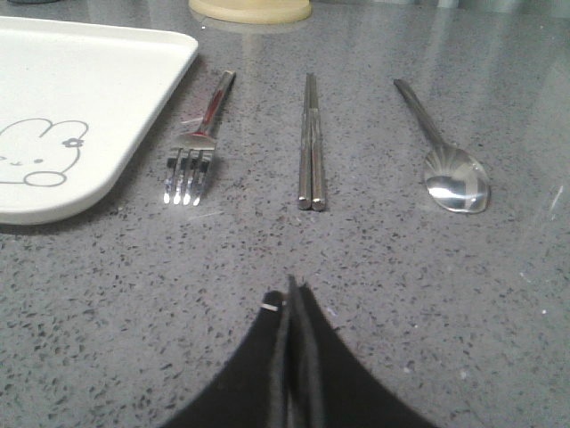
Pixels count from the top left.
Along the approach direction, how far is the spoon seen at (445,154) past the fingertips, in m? 0.169 meters.
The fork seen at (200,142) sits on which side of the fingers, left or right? Left.
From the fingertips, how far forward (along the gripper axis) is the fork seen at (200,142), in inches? 5.6 inches.
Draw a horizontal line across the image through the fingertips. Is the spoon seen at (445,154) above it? Yes.
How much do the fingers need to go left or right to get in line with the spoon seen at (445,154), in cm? Right: 9.7 centimeters.
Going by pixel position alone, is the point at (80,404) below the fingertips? Yes.
